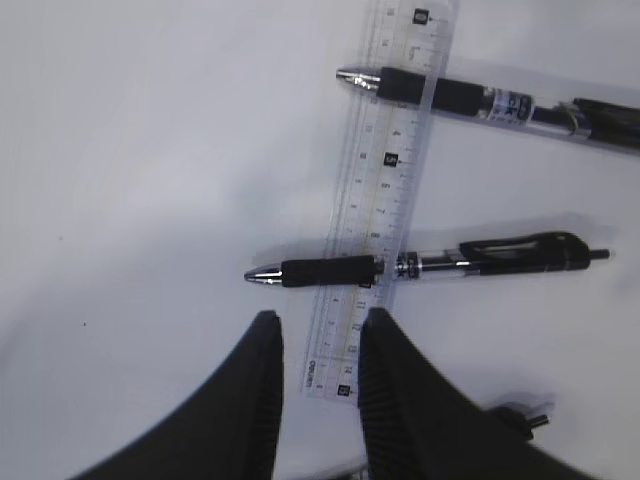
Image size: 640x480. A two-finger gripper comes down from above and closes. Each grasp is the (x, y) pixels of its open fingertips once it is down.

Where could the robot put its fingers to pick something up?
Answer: [[516, 450], [527, 390]]

